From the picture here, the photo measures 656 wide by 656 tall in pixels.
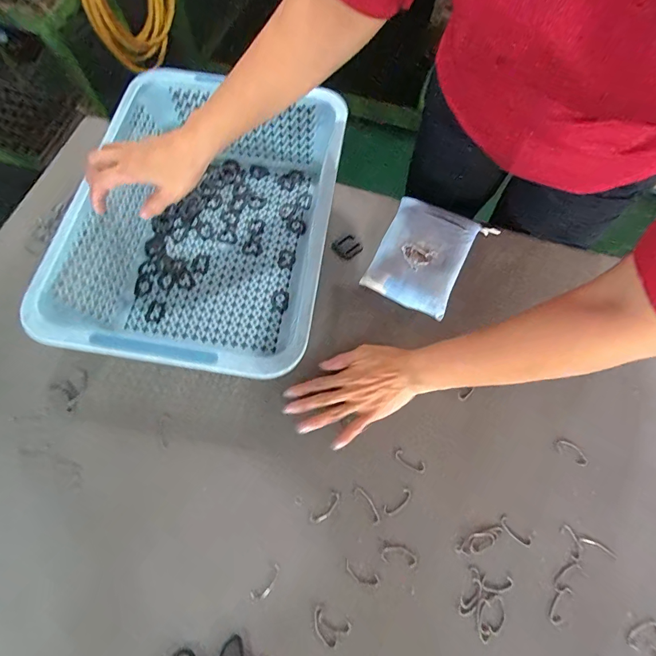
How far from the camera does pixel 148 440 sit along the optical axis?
43.6 cm

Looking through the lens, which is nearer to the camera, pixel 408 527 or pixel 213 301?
pixel 408 527

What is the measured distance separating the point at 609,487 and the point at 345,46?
1.820 ft

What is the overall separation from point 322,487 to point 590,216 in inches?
21.06

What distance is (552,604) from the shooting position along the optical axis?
1.313 feet

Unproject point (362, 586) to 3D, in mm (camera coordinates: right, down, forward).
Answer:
(35, 270, 398)

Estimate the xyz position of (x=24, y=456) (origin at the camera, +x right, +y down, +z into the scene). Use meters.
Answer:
(-0.358, 0.150, 0.421)

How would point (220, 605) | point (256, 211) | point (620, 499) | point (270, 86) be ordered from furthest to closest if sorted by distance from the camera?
point (256, 211), point (620, 499), point (220, 605), point (270, 86)

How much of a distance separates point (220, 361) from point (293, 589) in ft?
0.830

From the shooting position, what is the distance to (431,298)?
48.0 centimetres

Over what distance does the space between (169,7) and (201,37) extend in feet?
0.879

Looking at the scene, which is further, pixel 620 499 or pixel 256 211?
pixel 256 211

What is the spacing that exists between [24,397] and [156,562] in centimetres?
25.7

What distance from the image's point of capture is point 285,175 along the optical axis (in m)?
0.561

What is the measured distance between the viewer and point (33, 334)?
1.138 ft

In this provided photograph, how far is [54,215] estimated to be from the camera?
52.3cm

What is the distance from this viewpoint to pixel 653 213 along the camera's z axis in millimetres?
481

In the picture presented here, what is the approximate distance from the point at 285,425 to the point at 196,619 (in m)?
0.207

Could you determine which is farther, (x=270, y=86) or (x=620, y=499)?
(x=620, y=499)

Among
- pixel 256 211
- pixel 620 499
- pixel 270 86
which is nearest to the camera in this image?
pixel 270 86

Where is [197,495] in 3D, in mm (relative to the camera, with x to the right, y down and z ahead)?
(-149, 190, 419)

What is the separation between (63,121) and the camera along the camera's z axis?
110.0cm

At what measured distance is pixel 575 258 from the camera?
569mm
